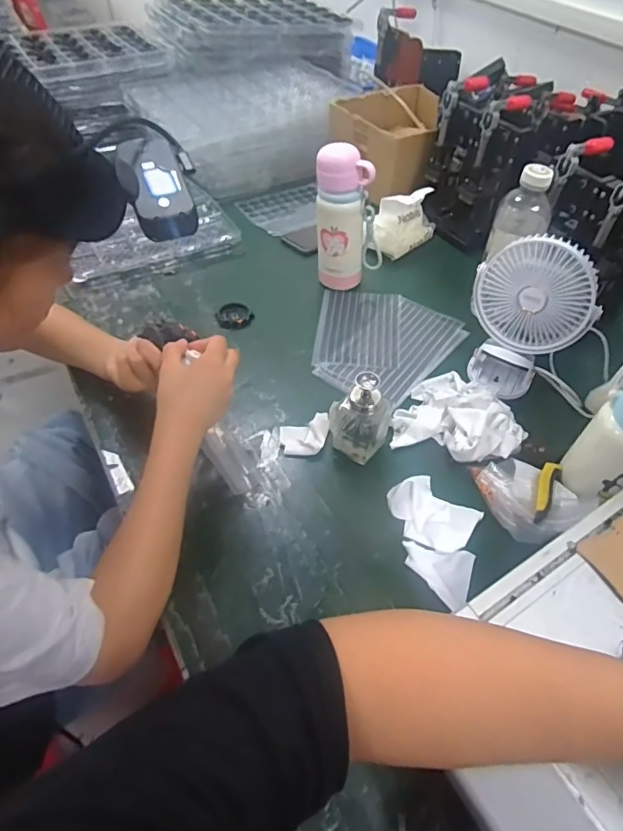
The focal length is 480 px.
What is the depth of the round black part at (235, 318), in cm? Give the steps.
Opposite edges: (215, 316), (254, 316)
True span parallel to the image plane ≈ 6.4 cm
Span in pixels = 254 − 215 = 39 px
Depth = focal length × true span / span in pixels = 480 × 6.4 / 39 = 78.8 cm
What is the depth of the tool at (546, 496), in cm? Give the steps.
Opposite edges: (554, 462), (535, 523)
True span parallel to the image plane ≈ 7.5 cm
Span in pixels = √((554 − 535)² + (523 − 462)²) = 64 px
Depth = focal length × true span / span in pixels = 480 × 7.5 / 64 = 56.2 cm
